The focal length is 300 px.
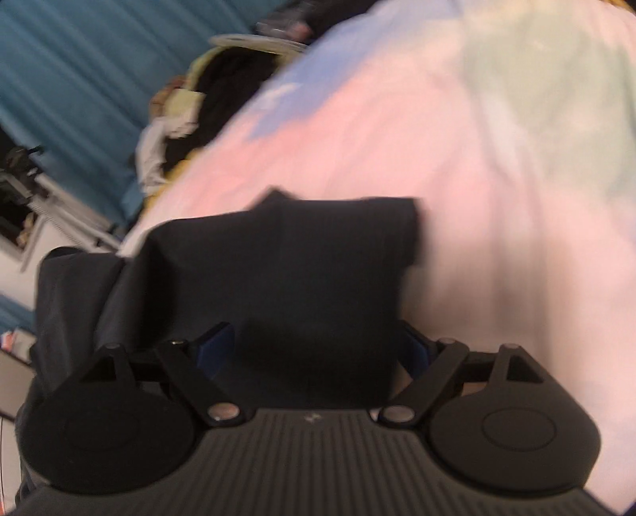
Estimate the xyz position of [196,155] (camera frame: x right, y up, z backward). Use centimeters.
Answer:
(-36.3, 31.4, -83.4)

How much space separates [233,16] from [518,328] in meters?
1.44

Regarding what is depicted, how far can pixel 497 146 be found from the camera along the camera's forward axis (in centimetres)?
15.1

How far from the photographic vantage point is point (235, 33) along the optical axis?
1.01 metres

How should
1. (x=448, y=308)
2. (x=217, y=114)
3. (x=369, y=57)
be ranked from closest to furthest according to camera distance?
(x=448, y=308)
(x=369, y=57)
(x=217, y=114)

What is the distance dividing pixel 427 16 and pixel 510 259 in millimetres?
323

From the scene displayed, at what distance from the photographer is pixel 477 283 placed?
0.13 m

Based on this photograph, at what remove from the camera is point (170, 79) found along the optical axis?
102.0 centimetres

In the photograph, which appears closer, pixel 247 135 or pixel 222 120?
pixel 247 135

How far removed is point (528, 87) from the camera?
0.15 meters

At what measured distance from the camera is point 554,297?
4.17 inches

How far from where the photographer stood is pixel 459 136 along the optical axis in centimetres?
17.0

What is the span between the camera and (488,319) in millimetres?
123

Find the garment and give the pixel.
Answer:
(302, 262)

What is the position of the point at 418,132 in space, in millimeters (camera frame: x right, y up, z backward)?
(75, 89, -190)

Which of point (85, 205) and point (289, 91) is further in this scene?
point (85, 205)

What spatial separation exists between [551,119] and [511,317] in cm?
13.8

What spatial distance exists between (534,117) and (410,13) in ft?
0.86

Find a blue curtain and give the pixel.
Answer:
(80, 72)

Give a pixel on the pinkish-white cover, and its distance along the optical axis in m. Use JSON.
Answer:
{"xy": [477, 199], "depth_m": 0.147}
